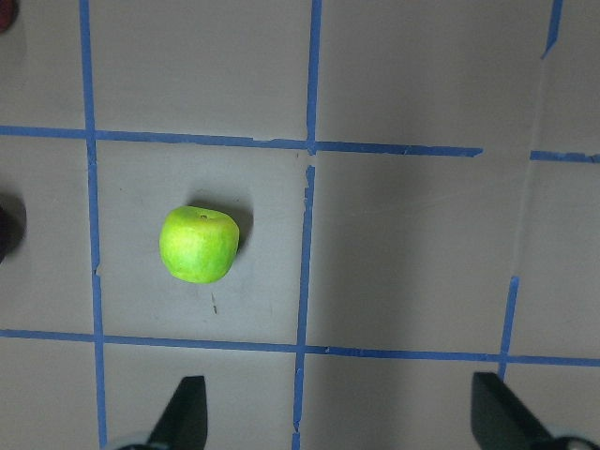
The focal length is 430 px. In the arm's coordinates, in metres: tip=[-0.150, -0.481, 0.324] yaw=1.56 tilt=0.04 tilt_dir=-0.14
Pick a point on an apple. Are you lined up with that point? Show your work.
Apple: at (199, 241)
Where the gripper would land: (317, 233)
Gap right in the picture ≈ -0.114 m
Gap up in the picture ≈ 0.007 m
Picture right, in the arm's axes = (cos(yaw), sin(yaw)) = (cos(1.56), sin(1.56)) = (0.011, 1.000)
Picture up, in the arm's axes = (-sin(yaw), cos(yaw)) = (-1.000, 0.011)
Move = gap right × picture right + gap up × picture up = -0.114 × (0.011, 1.000) + 0.007 × (-1.000, 0.011) = (-0.008, -0.114) m
Target = tip + move = (-0.150, -0.481) + (-0.008, -0.114) = (-0.158, -0.595) m
Length of the move = √((-0.008)² + (-0.114)²) = 0.114 m
Lined up (within 0.02 m)? 0.114 ≥ 0.02, so no
